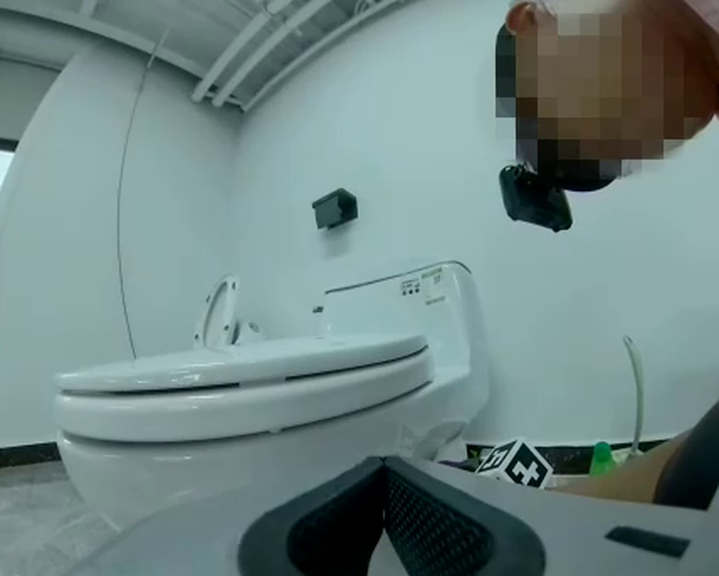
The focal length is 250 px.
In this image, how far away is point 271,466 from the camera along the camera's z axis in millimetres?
134

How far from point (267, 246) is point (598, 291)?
1.556 meters

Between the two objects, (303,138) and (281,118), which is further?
(281,118)

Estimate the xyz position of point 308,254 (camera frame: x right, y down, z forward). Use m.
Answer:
(-0.253, -0.169, 1.262)

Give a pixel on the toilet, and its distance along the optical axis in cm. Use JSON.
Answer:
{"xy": [244, 393], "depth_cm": 13.6}

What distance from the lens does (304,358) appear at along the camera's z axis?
16.3 cm

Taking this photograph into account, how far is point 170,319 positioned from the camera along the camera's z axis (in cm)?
137.4

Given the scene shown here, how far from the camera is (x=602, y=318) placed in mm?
530

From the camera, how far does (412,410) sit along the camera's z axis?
23.9 cm

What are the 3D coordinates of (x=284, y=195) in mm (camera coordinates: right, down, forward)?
(-438, -549, 1470)

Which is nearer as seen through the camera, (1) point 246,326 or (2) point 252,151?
(1) point 246,326

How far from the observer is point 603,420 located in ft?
1.522

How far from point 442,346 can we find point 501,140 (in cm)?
80.4

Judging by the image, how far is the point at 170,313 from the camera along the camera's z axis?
4.535 ft

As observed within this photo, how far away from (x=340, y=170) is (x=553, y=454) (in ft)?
4.706

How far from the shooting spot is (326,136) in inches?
52.71

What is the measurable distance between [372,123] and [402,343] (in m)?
1.250

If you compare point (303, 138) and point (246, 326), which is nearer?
point (246, 326)
